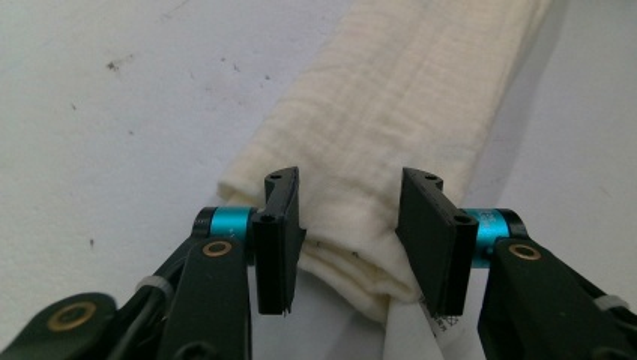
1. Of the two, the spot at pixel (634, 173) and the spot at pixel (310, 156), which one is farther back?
the spot at pixel (634, 173)
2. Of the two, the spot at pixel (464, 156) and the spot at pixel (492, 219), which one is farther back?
the spot at pixel (464, 156)
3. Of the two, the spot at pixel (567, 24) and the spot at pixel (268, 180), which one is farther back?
the spot at pixel (567, 24)
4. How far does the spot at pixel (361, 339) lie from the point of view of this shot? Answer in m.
0.100 metres
